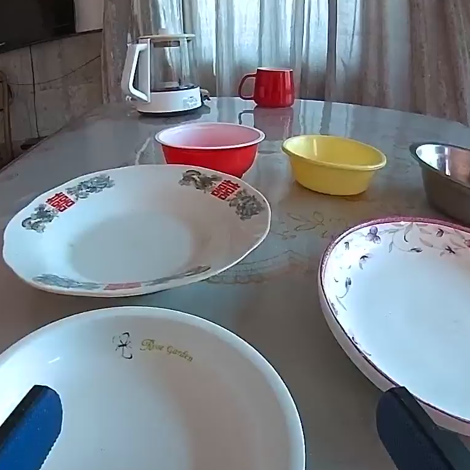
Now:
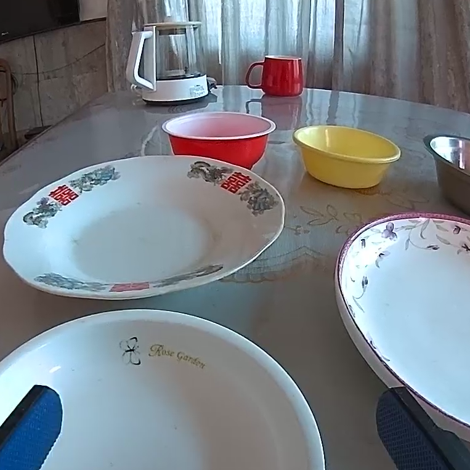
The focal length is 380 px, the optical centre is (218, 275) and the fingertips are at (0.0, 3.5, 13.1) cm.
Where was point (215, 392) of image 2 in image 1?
[202, 383]
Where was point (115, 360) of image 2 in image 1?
[108, 354]
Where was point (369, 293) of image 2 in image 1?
[352, 292]
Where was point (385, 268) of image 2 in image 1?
[369, 269]
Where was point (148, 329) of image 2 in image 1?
[139, 324]
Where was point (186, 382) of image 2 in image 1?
[175, 375]
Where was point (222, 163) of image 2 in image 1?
[213, 171]
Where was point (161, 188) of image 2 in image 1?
[154, 196]
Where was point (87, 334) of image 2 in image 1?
[82, 329]
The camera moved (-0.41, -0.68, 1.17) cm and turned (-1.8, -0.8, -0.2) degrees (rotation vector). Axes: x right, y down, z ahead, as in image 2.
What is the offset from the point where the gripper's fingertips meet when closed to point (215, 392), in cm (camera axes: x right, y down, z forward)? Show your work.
Same point in image 1: (202, 383)
Lens distortion: small
Corrected for the turn = (202, 383) rotated by (1.8, 0.8, 0.2) degrees = (207, 370)
Disparity in y = 370 - 392 = -22 px
Pixels from centre = 370 - 275 = 95 px
Depth = (focal length · move down - pixels from centre · move ahead) / disparity = (380 · (-0.68) - 95 · 1.17) / (-22) = (-258.4 - 111.15) / (-22) = -369.55 / (-22) = 16.8 cm
Right of the camera = (x - centre x) · depth / focal length = (215 - 218) · 16.8 / 380 = -0.1 cm
Down from the camera = (y - centre y) · depth / focal length = (392 - 275) · 16.8 / 380 = 5.2 cm
Offset = (right, down, depth) - fingertips = (-0.1, 5.2, 16.8) - (0.0, 3.5, 13.1) = (-0.1, 1.7, 3.7) cm
Between the fingers? no
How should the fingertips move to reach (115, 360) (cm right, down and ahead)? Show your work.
Same point in image 1: (108, 354)
Lens distortion: small
Corrected for the turn = (108, 354) rotated by (1.8, 0.8, 0.2) degrees = (114, 341)
Disparity in y = 341 - 360 = -19 px
Pixels from centre = 341 - 275 = 66 px
Depth = (focal length · move down - pixels from centre · move ahead) / disparity = (380 · (-0.68) - 66 · 1.17) / (-19) = (-258.4 - 77.22) / (-19) = -335.62 / (-19) = 17.7 cm
Right of the camera ≈ -5.0 cm
Down from the camera ≈ 4.1 cm
Offset = (right, down, depth) - fingertips = (-5.0, 4.1, 17.7) - (0.0, 3.5, 13.1) = (-5.0, 0.6, 4.6) cm
Between the fingers? no
